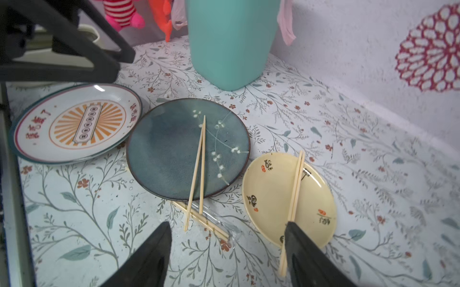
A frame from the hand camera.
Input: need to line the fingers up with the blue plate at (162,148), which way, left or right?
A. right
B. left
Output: B.
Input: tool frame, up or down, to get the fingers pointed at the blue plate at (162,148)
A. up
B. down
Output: B.
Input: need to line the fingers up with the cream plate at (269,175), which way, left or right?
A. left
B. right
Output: B.
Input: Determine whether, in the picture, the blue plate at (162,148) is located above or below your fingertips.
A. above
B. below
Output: A.
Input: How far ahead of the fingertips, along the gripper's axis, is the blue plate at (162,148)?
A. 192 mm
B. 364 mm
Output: A.
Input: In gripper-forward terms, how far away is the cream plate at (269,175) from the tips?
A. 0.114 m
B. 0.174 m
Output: B.
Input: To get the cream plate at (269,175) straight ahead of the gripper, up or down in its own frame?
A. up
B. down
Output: B.
